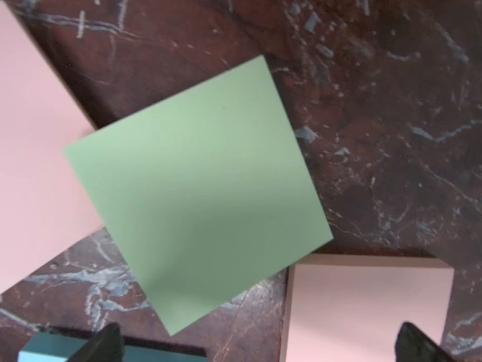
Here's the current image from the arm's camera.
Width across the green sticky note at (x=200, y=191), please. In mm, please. 78 millimetres
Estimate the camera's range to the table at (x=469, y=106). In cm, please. 13 centimetres
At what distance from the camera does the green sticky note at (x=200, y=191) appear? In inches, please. 4 inches
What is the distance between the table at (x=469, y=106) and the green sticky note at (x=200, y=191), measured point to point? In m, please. 0.13 metres
